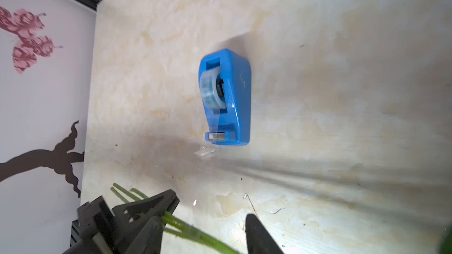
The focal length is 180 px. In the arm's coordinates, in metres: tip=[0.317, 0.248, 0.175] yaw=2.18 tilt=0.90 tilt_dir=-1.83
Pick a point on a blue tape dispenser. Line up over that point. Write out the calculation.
Blue tape dispenser: at (224, 68)
Where the gripper would land: (286, 189)
Gap right in the picture: about -0.048 m
Gap up in the picture: about 0.136 m
Picture right, in the arm's axes = (cos(yaw), sin(yaw)) = (cos(2.18), sin(2.18)) = (-0.572, 0.820)
Picture up, in the arm's axes = (-sin(yaw), cos(yaw)) = (-0.820, -0.572)
Move = gap right * picture right + gap up * picture up = -0.048 * (-0.572, 0.820) + 0.136 * (-0.820, -0.572) = (-0.084, -0.117) m
Target = tip + move = (0.317, 0.248) + (-0.084, -0.117) = (0.233, 0.131) m
Length of the move = sqrt((-0.084)^2 + (-0.117)^2) = 0.144 m
Lined up before moving (within 0.02 m)? 0.144 >= 0.02, so no
